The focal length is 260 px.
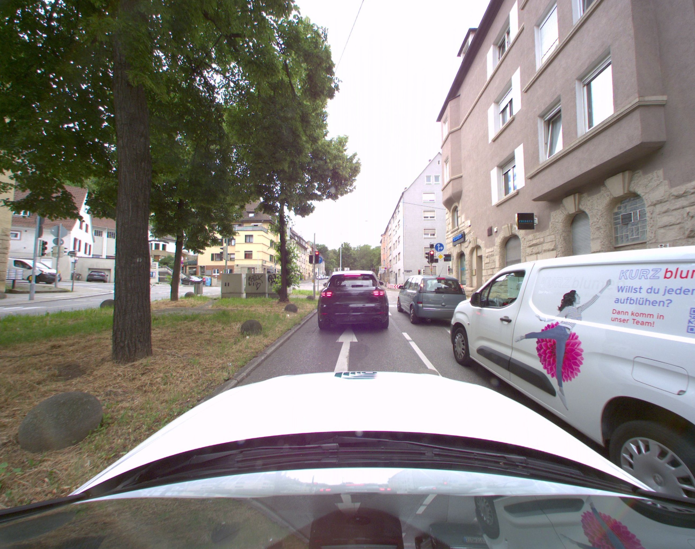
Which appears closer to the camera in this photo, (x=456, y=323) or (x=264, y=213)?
(x=456, y=323)

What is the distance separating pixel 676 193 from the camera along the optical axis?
5389mm

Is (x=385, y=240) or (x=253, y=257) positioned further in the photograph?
(x=385, y=240)

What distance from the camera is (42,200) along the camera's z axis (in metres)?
4.38

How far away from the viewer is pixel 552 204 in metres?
8.97

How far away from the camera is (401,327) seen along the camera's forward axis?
24.3ft

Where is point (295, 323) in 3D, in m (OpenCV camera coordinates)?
(-1.68, 1.48, 7.69)

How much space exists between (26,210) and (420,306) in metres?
8.57

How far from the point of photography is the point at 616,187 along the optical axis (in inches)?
261

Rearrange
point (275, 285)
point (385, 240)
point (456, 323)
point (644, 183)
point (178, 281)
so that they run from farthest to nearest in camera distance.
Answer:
point (385, 240), point (178, 281), point (275, 285), point (644, 183), point (456, 323)

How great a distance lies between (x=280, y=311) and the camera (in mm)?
9480

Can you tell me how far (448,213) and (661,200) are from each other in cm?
1406

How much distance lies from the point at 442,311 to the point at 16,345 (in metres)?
8.91

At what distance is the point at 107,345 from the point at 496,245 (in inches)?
555

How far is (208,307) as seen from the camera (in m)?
10.7

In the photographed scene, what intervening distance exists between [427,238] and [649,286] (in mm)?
37527

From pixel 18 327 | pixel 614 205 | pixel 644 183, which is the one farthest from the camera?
pixel 614 205

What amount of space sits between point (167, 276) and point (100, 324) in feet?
157

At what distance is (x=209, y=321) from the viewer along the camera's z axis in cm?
671

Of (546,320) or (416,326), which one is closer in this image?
(546,320)

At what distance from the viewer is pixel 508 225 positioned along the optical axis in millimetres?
11470

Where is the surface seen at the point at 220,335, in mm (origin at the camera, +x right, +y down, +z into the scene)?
(-2846, 1323, 5598)

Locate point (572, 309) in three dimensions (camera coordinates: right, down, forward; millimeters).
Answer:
(2009, 332, 2371)
